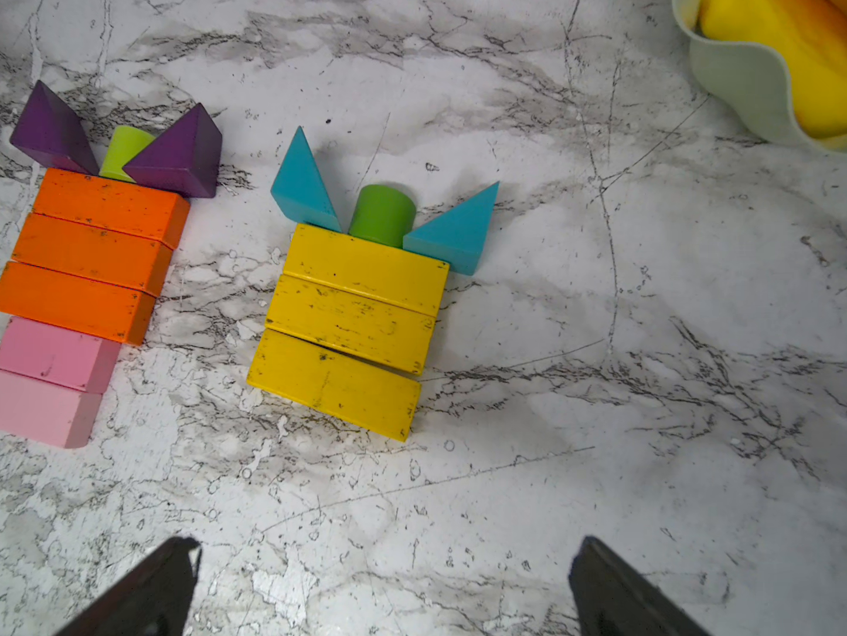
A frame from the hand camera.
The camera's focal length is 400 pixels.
1. The green stub at (x=384, y=209) and the yellow bar at (x=310, y=375): distance? Use centimetres.
9.6
2. What's the depth to the yellow bar at (x=310, y=375)? Use centimetres.
21.0
